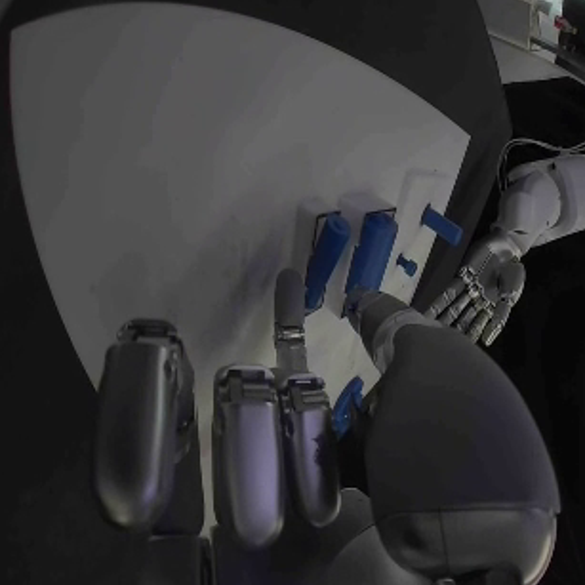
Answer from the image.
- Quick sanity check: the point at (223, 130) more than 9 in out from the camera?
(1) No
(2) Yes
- 1
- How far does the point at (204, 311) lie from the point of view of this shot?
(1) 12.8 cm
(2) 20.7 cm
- 1
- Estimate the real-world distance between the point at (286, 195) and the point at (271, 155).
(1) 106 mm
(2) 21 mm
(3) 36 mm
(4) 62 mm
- 2
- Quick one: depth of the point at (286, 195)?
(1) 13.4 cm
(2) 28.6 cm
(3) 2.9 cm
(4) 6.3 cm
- 1
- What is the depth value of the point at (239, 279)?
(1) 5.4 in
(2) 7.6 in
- 1
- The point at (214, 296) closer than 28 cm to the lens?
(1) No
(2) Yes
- 2
